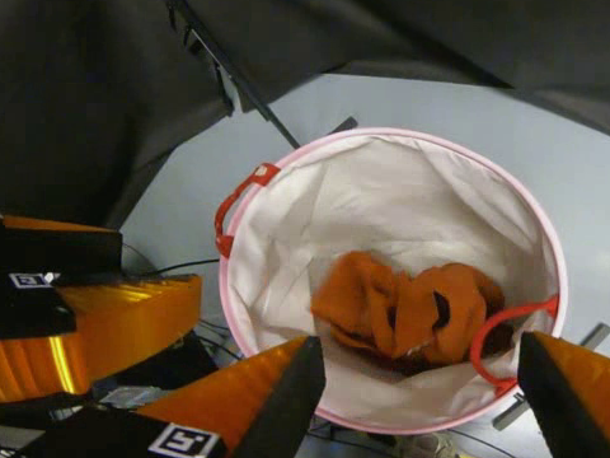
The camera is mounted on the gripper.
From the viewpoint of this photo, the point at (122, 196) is 46 inches away.
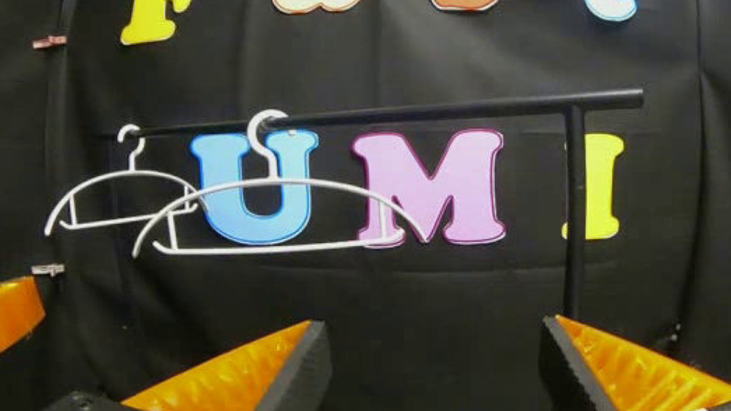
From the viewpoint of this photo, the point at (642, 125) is 39 inches away.
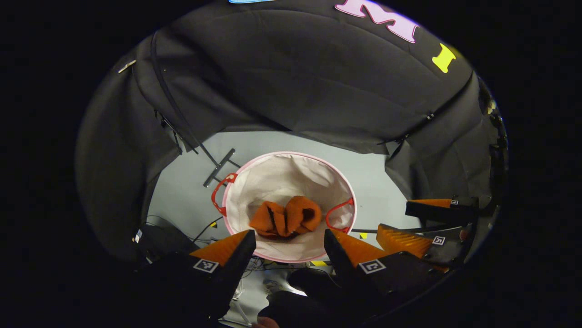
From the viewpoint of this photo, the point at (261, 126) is 35 inches away.
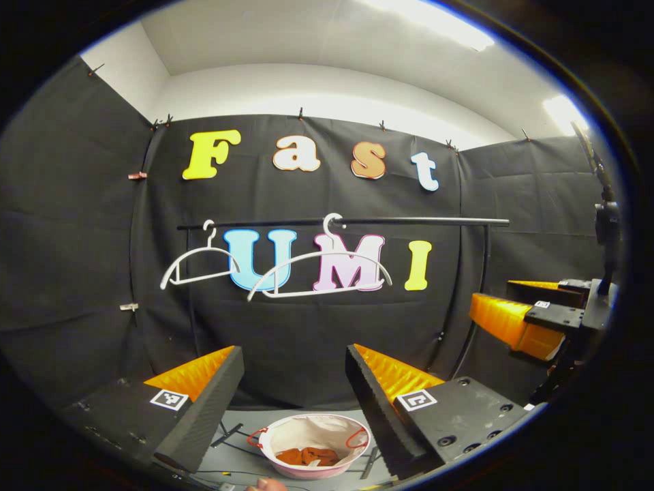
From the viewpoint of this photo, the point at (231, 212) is 37 inches away.
